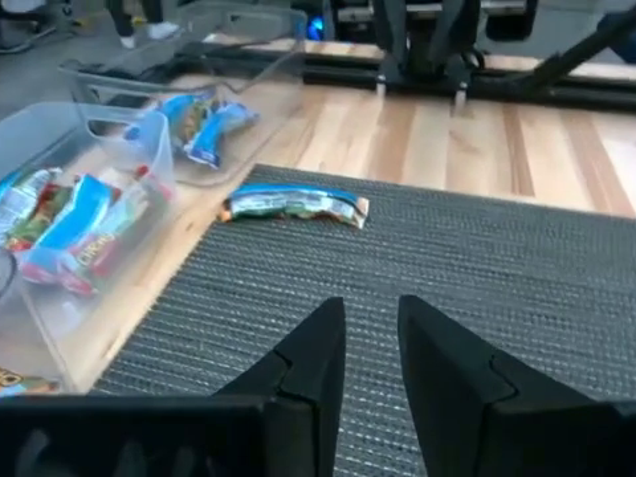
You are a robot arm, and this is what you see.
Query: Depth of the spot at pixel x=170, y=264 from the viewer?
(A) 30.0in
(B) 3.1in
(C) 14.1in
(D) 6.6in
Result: (C) 14.1in
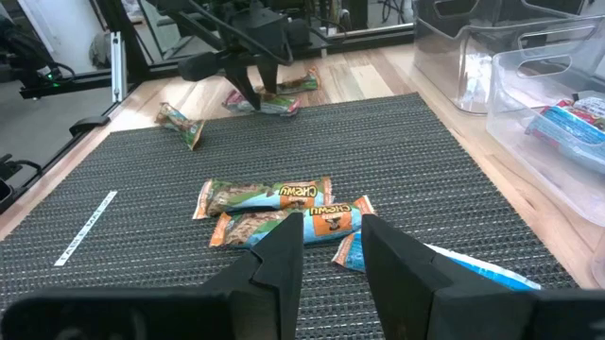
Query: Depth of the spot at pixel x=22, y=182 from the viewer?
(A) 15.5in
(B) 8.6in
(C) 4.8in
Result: (A) 15.5in
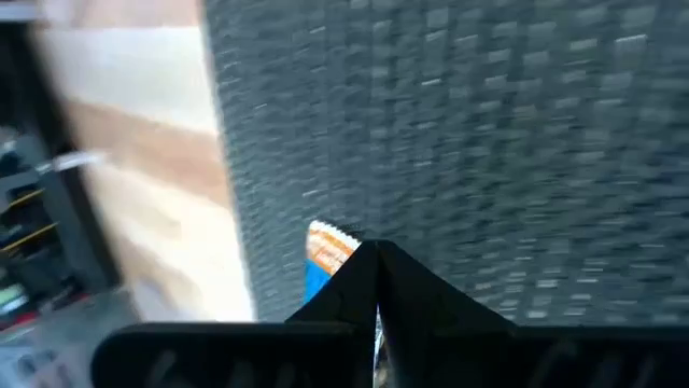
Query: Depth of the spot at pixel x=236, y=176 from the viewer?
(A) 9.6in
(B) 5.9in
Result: (B) 5.9in
